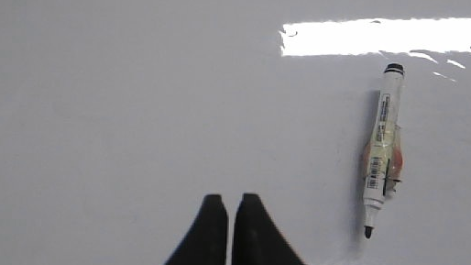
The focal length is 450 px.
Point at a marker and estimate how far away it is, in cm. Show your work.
Position in the image: (383, 158)
Edges: (365, 150), (400, 151)
Apparent span = √((400 − 365)² + (151 − 150)²) = 35 px
Real span ≈ 2.6 cm
Depth = focal length × real span ÷ apparent span = 450 × 2.6 ÷ 35 = 33.4 cm
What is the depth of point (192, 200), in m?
0.340
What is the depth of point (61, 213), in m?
0.334
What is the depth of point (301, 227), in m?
0.334
